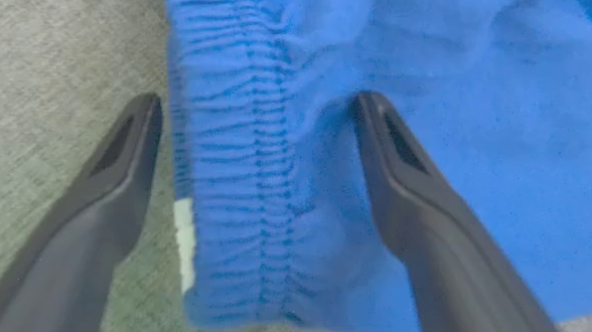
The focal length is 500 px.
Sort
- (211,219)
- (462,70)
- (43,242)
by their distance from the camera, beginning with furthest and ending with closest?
1. (462,70)
2. (211,219)
3. (43,242)

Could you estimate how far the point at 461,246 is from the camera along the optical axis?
0.074 meters

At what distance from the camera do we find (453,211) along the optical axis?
79 mm

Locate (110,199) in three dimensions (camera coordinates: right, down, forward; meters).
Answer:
(-0.030, 0.005, 0.078)

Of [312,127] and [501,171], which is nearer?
[312,127]

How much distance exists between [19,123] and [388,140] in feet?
0.264

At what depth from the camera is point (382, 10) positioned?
11.6 centimetres

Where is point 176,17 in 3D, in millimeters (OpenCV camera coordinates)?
(-26, -32, 102)

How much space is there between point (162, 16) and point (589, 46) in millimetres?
117

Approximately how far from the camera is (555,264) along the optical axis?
0.148 metres

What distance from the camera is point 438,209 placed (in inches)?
3.14

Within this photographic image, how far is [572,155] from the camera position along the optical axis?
14.8cm

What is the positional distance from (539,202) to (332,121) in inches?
2.63

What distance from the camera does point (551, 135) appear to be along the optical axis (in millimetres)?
144

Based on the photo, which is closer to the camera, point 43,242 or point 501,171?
point 43,242

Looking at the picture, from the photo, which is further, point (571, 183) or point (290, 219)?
point (571, 183)

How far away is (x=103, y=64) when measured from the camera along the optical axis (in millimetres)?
111

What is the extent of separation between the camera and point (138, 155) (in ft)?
0.282

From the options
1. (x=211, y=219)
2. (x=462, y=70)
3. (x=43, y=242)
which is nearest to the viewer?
(x=43, y=242)

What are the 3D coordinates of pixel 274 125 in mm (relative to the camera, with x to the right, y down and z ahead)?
(-5, -9, 107)

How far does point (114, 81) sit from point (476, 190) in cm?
9.8

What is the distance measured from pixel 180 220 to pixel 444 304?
2.42 inches

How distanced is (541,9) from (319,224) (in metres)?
0.085
